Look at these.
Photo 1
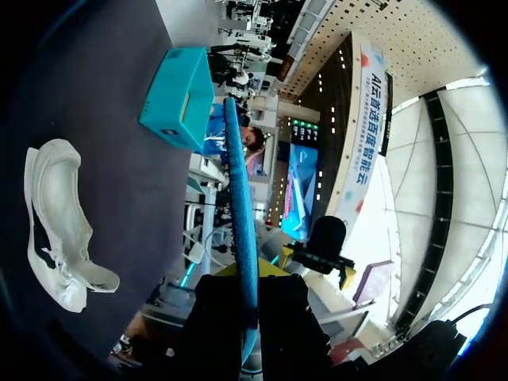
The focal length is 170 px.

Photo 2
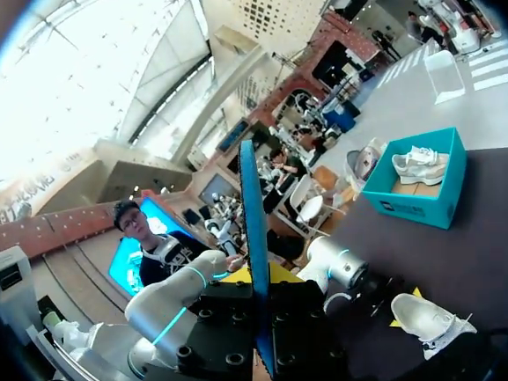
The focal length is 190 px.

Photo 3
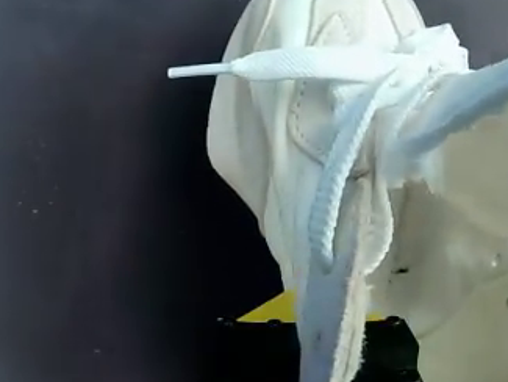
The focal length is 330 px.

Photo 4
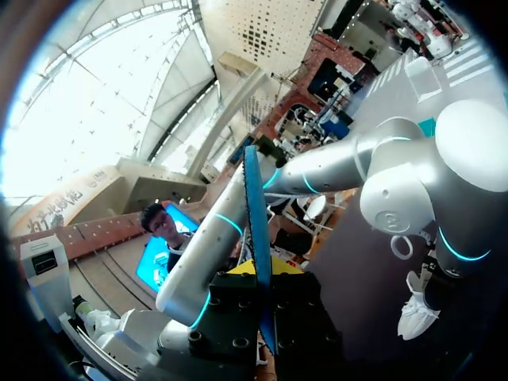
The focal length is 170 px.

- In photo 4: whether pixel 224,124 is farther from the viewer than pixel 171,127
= yes
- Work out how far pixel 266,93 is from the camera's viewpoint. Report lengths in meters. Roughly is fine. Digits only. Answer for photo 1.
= 7.1
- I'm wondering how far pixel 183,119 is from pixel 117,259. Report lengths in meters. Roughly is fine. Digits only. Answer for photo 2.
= 6.8
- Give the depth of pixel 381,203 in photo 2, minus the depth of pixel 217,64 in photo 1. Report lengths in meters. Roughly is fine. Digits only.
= -0.6
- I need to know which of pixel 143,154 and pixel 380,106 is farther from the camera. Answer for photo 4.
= pixel 143,154
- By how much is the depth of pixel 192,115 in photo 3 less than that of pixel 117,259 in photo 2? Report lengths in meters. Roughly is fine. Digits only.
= 1.1
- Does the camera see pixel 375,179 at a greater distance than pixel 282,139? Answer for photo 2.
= no
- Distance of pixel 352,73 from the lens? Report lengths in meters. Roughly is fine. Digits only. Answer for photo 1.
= 4.4
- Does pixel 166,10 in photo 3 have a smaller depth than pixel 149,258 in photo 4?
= yes
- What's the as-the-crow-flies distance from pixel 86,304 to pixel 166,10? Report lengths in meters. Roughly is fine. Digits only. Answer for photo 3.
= 0.2
